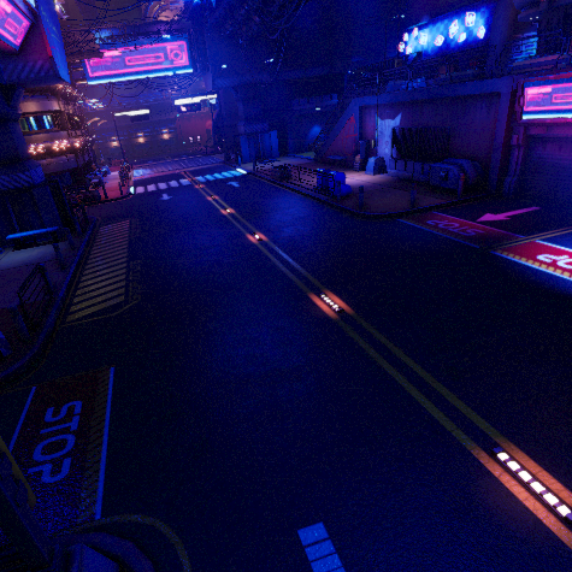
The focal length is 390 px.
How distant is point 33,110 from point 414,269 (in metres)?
33.7

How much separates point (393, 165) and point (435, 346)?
1947 centimetres

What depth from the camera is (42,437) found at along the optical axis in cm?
671

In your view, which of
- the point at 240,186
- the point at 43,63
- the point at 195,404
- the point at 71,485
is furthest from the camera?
the point at 240,186

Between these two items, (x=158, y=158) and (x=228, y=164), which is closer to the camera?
(x=228, y=164)

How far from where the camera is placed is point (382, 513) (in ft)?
16.6

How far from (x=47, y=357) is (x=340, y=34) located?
4344 cm

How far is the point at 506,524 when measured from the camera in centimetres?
488

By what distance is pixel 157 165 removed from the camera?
54421mm

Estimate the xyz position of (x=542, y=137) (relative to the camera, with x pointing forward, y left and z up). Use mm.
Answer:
(17599, -10486, 6032)

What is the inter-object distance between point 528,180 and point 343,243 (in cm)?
951

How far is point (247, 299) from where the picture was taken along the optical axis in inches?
454

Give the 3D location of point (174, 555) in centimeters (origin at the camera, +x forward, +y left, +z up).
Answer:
(463, 146, -350)

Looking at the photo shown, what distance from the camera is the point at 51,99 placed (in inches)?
1270

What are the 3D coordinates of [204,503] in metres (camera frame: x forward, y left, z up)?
(5.30, 1.20, -3.18)

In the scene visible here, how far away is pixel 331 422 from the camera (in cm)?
667

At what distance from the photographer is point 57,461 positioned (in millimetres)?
6159

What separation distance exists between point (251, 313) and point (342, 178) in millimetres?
14152

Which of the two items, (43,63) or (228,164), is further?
(228,164)

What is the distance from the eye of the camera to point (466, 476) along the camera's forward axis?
554cm

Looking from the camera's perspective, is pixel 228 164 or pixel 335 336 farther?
pixel 228 164

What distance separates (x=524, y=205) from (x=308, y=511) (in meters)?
17.0

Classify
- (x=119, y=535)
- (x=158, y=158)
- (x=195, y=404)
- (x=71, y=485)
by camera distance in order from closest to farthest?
(x=119, y=535) → (x=71, y=485) → (x=195, y=404) → (x=158, y=158)
